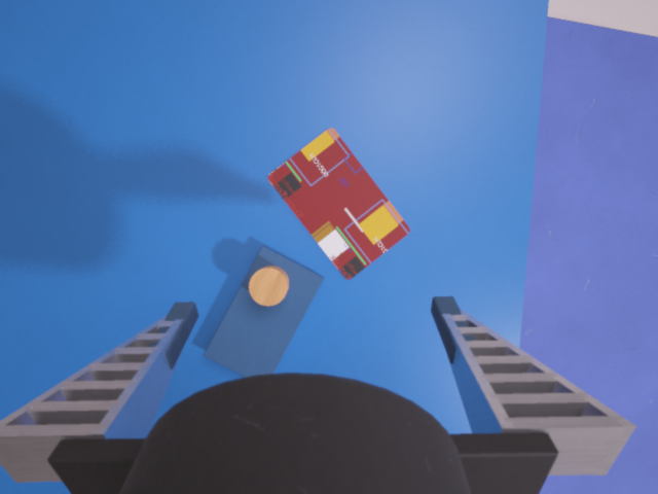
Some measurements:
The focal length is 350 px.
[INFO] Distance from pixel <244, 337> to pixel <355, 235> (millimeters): 95
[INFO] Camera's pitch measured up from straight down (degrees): 3
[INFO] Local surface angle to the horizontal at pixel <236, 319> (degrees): 0
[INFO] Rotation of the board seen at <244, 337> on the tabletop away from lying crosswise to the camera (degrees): 62
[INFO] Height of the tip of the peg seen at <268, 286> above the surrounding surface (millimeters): 17
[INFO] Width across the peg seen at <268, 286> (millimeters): 22
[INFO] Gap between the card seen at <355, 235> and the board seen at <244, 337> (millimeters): 10
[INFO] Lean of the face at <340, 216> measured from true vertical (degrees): 90
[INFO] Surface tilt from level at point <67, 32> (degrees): 0
